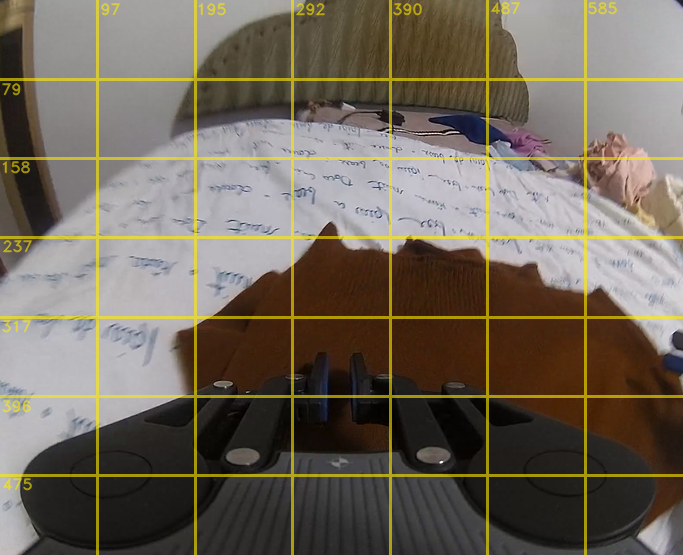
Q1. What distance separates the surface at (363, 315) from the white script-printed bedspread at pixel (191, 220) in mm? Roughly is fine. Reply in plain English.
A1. About 180 mm.

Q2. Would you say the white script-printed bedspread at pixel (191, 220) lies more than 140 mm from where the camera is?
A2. Yes.

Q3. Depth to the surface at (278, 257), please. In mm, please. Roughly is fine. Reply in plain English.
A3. 258 mm.

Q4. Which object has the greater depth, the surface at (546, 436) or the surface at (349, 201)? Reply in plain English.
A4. The surface at (349, 201), I'd say.

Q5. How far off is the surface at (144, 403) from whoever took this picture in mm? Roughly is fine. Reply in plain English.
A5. 148 mm from the camera.

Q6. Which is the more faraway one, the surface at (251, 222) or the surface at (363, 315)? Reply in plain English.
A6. The farther one is the surface at (251, 222).

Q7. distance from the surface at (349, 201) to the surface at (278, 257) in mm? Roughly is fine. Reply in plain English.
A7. Around 120 mm, point to point.

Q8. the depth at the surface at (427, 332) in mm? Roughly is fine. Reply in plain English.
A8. The camera is 214 mm from the surface at (427, 332).

